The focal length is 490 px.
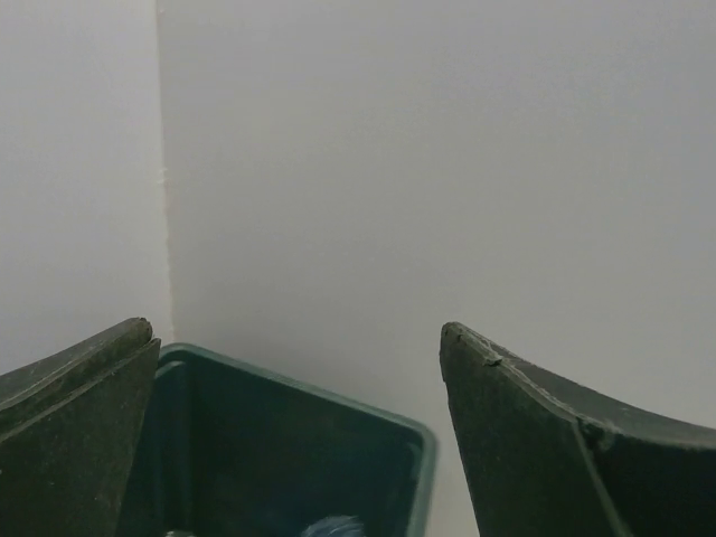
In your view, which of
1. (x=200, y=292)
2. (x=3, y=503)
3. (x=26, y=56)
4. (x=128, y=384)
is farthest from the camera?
(x=200, y=292)

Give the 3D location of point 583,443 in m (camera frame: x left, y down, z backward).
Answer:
(-0.032, 0.025, -0.072)

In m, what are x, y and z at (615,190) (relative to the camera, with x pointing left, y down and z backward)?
(-0.175, -0.053, -0.347)

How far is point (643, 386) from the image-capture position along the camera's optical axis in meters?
0.390

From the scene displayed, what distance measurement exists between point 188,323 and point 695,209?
45.4 cm

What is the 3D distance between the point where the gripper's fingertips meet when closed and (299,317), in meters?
0.322

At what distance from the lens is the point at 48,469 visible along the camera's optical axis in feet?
0.275

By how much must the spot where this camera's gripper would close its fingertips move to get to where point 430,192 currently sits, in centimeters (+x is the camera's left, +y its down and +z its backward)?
(-7.5, -7.8, -23.8)

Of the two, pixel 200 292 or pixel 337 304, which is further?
pixel 200 292

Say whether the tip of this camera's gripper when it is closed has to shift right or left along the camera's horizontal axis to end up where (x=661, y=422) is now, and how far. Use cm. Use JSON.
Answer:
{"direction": "right", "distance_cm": 6.7}

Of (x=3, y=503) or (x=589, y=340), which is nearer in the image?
(x=3, y=503)

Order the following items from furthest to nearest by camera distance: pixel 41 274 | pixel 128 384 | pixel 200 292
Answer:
pixel 200 292
pixel 41 274
pixel 128 384

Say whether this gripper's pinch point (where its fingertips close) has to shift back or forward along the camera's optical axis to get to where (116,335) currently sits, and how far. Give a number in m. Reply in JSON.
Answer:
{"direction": "back", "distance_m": 0.030}

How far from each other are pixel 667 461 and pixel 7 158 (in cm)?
37.0

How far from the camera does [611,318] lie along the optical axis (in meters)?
0.378

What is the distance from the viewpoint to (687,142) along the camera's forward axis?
0.326m

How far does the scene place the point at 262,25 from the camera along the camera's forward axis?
14.83 inches

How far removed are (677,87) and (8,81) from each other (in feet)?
1.385

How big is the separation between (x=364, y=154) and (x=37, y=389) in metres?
0.333

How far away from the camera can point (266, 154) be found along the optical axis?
1.362 feet

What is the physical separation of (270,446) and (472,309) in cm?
22.5

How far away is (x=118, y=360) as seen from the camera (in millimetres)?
115

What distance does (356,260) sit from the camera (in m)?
0.425

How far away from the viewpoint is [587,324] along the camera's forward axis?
0.385 m

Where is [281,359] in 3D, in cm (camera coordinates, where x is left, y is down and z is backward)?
(8.0, 9.4, -49.2)

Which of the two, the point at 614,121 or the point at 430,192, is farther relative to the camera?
the point at 430,192

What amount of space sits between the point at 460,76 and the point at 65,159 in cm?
29.6
